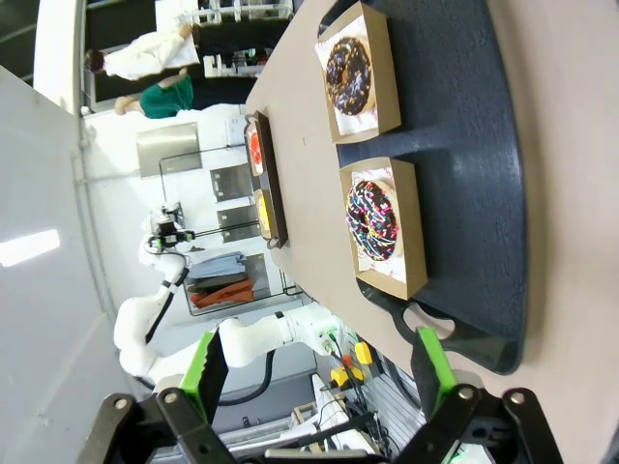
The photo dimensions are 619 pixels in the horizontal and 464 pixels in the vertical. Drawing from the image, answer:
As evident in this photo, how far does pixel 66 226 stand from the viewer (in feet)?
9.97

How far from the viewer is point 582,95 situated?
15.5 centimetres

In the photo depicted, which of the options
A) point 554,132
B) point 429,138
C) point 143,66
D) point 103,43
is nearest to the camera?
point 554,132

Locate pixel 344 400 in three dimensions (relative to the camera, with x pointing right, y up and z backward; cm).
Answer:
(10.5, -55.0, -111.3)

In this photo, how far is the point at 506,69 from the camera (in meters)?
0.21

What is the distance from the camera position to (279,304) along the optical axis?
15.062 ft

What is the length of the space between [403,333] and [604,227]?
0.810ft

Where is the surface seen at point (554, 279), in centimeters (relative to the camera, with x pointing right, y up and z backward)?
(17.1, -2.8, -20.8)

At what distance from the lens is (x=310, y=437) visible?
745 mm

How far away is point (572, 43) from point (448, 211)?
7.34 inches

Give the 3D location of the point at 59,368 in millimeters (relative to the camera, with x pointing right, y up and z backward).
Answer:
(-2124, -1075, -2242)

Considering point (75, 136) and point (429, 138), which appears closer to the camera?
point (429, 138)

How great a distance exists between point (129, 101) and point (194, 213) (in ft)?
5.99

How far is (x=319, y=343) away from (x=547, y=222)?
971 millimetres

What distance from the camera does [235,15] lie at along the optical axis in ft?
9.85

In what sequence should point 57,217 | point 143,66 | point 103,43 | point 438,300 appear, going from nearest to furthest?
point 438,300, point 143,66, point 57,217, point 103,43

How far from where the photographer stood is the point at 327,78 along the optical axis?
15.44 inches

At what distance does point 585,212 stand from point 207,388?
0.23m

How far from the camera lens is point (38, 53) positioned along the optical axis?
2.79m

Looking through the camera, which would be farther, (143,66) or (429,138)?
(143,66)

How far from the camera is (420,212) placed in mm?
344

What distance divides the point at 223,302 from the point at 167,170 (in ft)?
5.93

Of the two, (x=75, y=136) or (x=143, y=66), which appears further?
(x=75, y=136)
